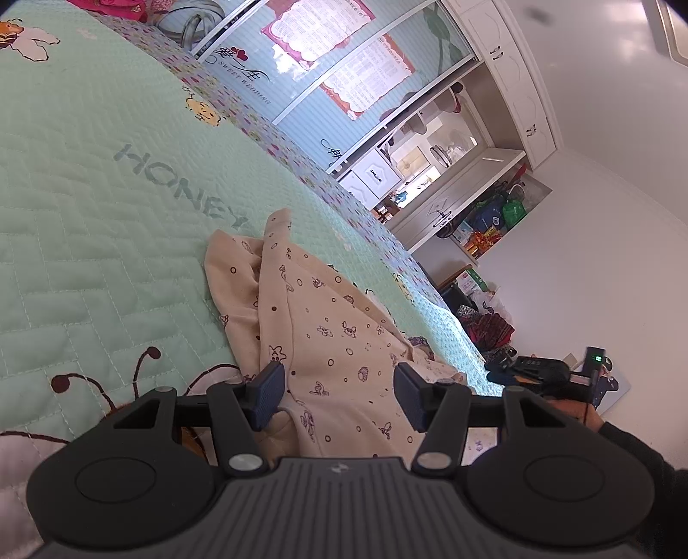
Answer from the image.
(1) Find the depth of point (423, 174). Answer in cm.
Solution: 304.1 cm
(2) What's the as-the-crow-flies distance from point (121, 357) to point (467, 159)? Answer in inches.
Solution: 140.5 in
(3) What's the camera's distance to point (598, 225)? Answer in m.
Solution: 1.898 m
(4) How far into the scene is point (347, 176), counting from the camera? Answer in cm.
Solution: 222.8 cm
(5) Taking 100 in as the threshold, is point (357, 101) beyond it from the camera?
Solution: No
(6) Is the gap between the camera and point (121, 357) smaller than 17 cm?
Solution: Yes
